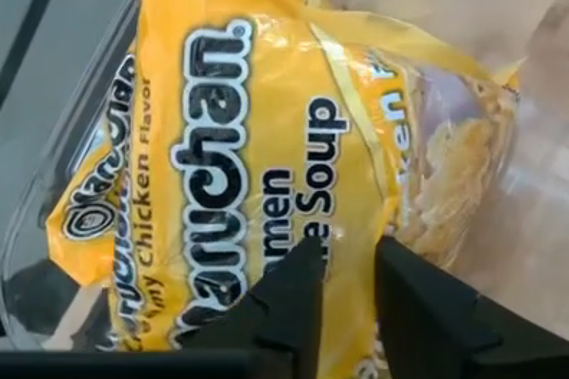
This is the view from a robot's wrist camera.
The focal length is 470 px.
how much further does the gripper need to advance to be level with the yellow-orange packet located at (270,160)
5 mm
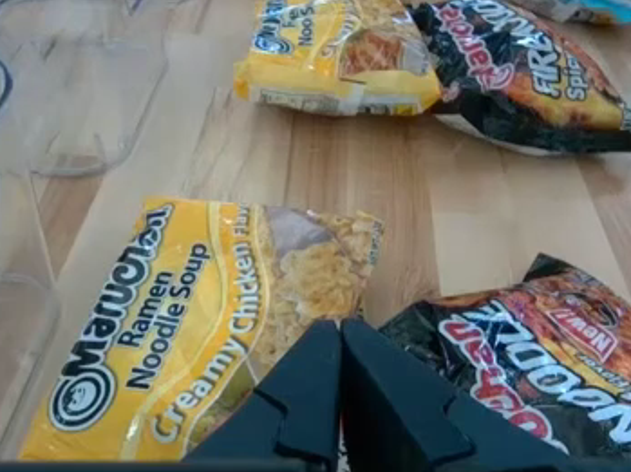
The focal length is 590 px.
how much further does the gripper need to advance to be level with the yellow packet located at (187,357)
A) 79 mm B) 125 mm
A
